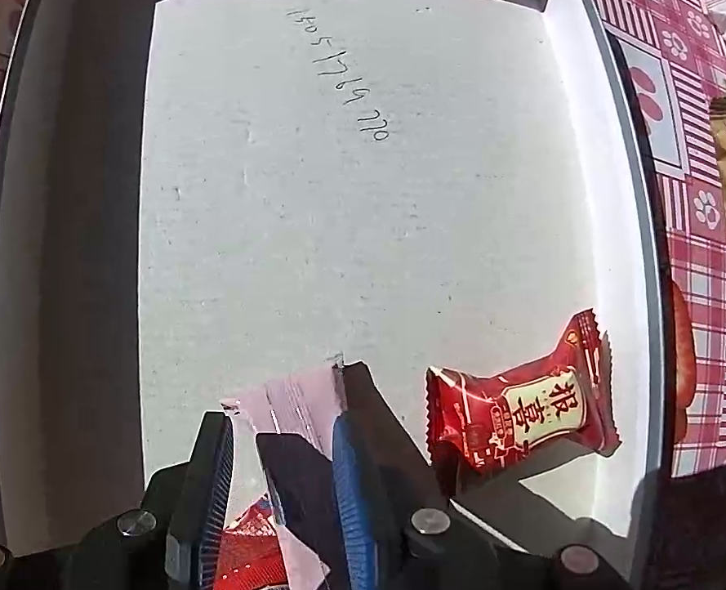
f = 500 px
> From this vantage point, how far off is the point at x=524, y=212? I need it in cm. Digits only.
18.6
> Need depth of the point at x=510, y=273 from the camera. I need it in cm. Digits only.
18.3
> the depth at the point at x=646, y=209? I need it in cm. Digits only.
15.5
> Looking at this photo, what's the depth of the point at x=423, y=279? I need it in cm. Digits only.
17.7
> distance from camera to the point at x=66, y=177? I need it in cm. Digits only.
16.0
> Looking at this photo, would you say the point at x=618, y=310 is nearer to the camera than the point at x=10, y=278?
no
